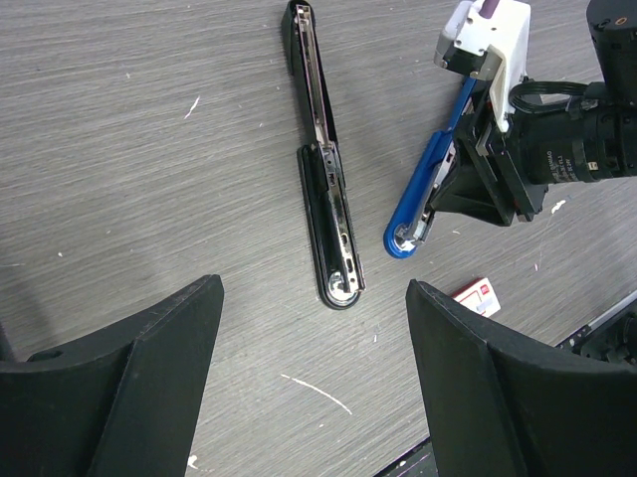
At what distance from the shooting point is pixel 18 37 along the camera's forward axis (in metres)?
0.297

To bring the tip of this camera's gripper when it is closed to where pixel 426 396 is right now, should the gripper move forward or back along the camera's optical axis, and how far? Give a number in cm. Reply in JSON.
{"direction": "back", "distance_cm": 2.7}

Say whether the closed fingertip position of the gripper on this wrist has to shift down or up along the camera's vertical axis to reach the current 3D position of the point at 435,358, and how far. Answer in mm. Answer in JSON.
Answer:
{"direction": "down", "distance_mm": 18}

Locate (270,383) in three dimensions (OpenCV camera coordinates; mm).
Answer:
(-42, 124, 336)

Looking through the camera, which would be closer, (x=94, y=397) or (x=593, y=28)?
(x=94, y=397)

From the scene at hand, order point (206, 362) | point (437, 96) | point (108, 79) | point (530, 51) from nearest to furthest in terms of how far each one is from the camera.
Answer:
point (206, 362), point (108, 79), point (437, 96), point (530, 51)

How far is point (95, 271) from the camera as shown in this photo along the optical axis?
298 millimetres

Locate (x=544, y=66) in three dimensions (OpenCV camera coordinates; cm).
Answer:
(30.4, -23.4, 51.8)

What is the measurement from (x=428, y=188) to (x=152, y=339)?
0.351 m

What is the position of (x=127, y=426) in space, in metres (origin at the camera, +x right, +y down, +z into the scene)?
(-0.038, 0.037, 0.076)

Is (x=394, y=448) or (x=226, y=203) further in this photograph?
(x=394, y=448)

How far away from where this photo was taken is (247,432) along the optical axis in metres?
0.325

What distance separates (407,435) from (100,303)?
0.994ft

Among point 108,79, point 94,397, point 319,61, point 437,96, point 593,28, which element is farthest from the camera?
point 437,96

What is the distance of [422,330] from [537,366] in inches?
2.45

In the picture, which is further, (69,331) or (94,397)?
(69,331)

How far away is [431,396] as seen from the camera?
0.384ft

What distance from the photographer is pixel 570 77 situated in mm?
536

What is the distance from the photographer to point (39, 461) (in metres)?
0.057

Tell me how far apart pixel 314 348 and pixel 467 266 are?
197 mm

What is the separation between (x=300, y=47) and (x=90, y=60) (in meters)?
0.176

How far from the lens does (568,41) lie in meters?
0.543

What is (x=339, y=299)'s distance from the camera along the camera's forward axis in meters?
0.359

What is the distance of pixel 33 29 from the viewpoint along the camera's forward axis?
0.988ft

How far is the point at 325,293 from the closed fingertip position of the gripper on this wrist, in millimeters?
211

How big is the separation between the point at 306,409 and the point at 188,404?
0.841 ft

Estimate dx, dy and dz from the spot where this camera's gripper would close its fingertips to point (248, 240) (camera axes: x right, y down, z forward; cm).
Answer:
(-6.0, -1.6, 19.5)
